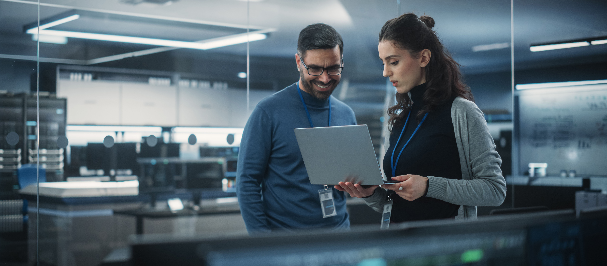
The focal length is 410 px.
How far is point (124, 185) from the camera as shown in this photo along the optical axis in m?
3.10

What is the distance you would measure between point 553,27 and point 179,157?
9.96 feet

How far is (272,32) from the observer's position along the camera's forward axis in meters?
3.49

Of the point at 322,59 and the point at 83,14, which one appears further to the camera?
the point at 83,14

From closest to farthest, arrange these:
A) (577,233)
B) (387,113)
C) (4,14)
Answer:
(577,233) → (387,113) → (4,14)

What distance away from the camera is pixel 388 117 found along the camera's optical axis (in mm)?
3238

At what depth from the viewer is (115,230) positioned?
10.2ft

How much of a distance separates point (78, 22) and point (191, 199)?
155 centimetres

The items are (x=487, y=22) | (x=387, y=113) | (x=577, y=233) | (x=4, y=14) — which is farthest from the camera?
(x=487, y=22)

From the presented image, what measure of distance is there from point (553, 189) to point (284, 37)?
96.0 inches

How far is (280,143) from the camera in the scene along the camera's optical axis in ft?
5.60

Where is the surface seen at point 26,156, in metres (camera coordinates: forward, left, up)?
(2.70, 1.83, -0.16)

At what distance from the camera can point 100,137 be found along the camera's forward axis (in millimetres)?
2979

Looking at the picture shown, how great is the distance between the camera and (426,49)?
143 cm

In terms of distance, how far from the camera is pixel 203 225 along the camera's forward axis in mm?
3527

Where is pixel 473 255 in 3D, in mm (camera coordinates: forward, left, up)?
(559, -232, -167)

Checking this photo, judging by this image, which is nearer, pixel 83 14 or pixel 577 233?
pixel 577 233

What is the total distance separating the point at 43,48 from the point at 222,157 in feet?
4.85

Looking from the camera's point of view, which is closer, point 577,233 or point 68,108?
point 577,233

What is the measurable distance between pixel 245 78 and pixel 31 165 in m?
1.63

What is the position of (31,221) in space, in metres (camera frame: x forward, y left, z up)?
(2.69, 1.78, -0.58)

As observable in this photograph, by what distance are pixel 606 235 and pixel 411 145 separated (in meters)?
0.70

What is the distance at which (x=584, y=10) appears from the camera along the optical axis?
9.73 ft
